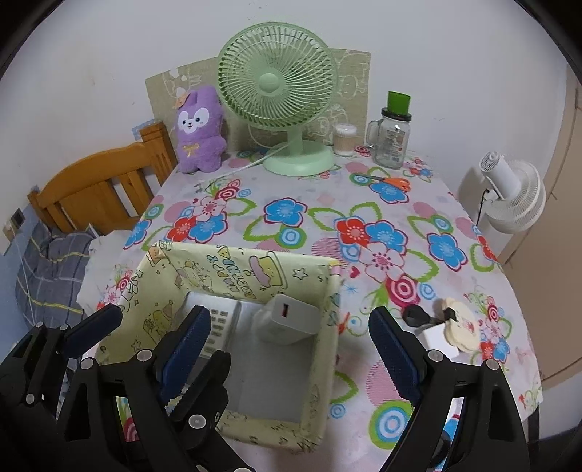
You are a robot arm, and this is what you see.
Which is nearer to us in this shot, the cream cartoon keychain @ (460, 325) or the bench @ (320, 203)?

I'd say the cream cartoon keychain.

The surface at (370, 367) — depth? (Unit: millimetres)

It's roughly 207mm from the lens.

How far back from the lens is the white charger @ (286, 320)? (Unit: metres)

The depth is 0.182m.

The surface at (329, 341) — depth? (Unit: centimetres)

Looks like 14.2cm.

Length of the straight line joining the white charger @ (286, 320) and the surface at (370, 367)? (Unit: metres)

They're about 0.118m apart.

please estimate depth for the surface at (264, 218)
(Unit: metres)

Around 0.375m.

